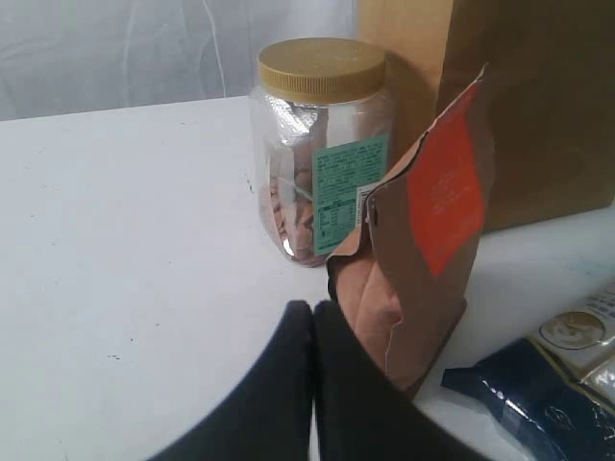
Prompt: So how far away from us is the spot at pixel column 517, row 215 in this picture, in cm?
Response: Approx. 42.2 centimetres

Prompt: camera to the spot at pixel column 511, row 110 longer than camera to the spot at pixel column 46, row 26? Answer yes or no.
Response: No

Prompt: Depth to the spot at pixel column 73, row 290, please. Use cm.
Response: Approx. 36.9 centimetres

Prompt: Distance of the spot at pixel column 511, row 110 relative to the spot at pixel column 73, row 290, in cm?
Response: Approx. 35.9 centimetres

Prompt: What's the length of the vector from the spot at pixel column 186, row 126 to the spot at pixel column 381, row 279, in cm?
Response: Approx. 47.7 centimetres

